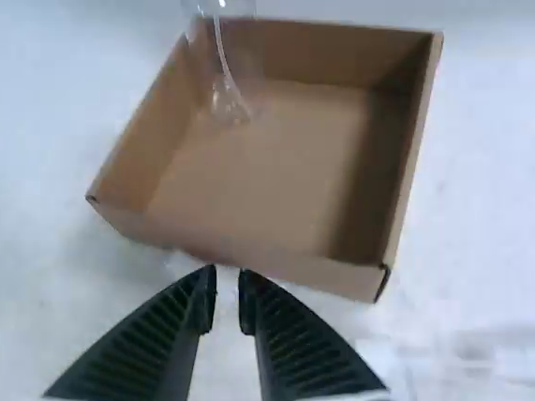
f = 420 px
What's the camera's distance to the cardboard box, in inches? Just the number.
10.8
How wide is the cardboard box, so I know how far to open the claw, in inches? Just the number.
6.2
